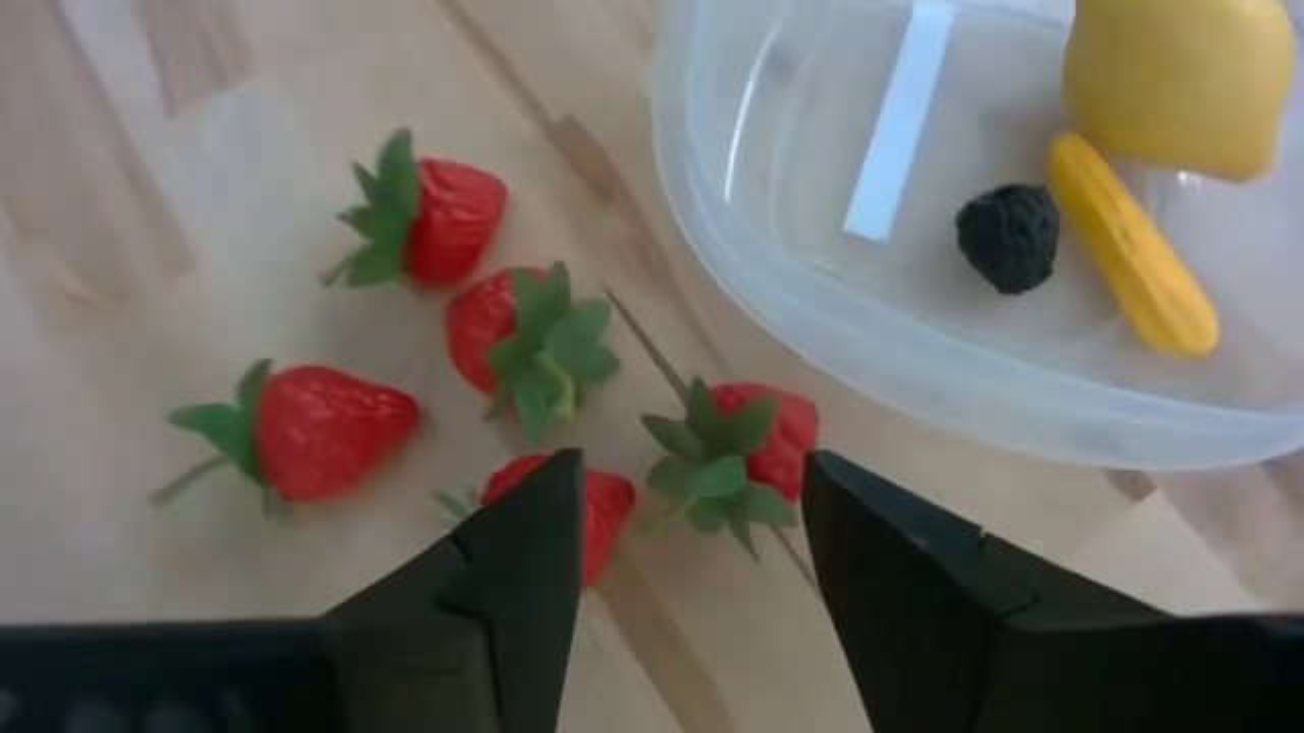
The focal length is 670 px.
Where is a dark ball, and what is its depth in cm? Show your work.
Position in the image: (1009, 235)
Endpoints: (1008, 186), (1008, 294)
Size in pixels = 294 - 186 = 108 px
Physical size ~ 2.7 cm
Depth = focal length * physical size / size in pixels = 670 * 2.7 / 108 = 16.8 cm
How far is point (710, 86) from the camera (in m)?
0.20
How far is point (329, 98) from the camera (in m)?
0.20
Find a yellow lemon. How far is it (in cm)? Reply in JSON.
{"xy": [1182, 80], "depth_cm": 15.5}
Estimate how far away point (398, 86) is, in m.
0.20
